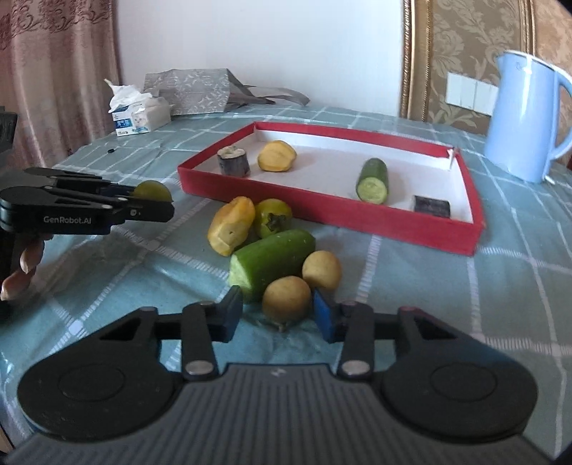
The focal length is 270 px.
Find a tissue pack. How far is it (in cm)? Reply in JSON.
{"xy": [139, 116], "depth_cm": 54.2}
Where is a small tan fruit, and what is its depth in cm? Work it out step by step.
Position in the image: (286, 299)
Edge pixels: (263, 313), (310, 288)
Apparent size = √((310 - 263)² + (313 - 288)²) = 53 px
True size ≈ 3.1 cm
Distance from the camera = focal length × true size / apparent size = 270 × 3.1 / 53 = 15.8 cm
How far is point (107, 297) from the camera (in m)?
0.17
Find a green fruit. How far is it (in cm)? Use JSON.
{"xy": [273, 218], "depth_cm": 20.5}
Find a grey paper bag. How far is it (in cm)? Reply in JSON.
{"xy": [187, 91], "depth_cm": 60.8}
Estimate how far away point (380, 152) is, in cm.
34.8
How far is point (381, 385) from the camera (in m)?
0.05
